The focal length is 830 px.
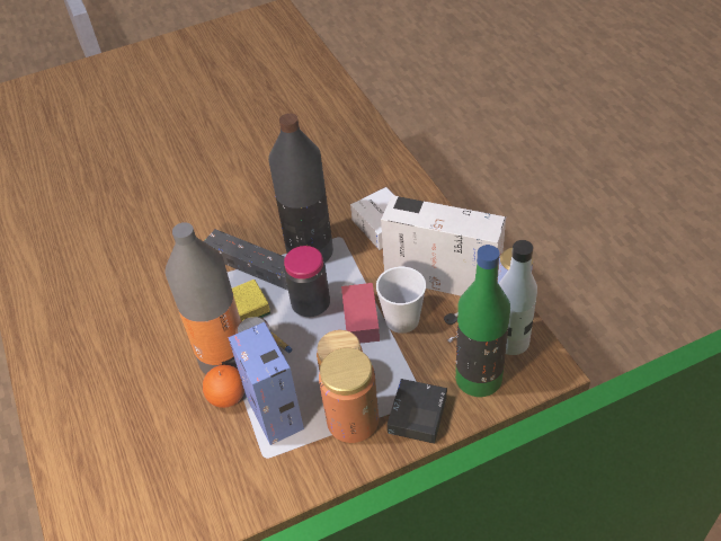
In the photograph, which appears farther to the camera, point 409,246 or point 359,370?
point 409,246

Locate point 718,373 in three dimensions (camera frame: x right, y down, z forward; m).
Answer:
(0.333, 0.096, 0.769)

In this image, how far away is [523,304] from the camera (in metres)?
1.27

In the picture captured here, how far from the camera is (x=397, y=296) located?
1.43 m

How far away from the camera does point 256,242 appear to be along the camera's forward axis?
1.58 metres

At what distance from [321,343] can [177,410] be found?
0.27 metres

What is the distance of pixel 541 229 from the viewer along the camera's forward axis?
280.7 cm

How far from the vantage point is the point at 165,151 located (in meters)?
1.77

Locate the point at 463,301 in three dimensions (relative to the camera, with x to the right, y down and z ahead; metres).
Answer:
(0.149, 0.045, 1.194)

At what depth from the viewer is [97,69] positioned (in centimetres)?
199.3

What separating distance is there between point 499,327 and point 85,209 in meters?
0.92

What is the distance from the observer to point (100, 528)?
47.88 inches

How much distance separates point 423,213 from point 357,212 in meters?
0.20

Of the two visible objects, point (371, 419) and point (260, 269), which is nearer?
point (371, 419)

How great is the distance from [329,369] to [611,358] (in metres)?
1.48

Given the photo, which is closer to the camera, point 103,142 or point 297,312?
point 297,312

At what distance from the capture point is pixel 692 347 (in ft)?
2.43
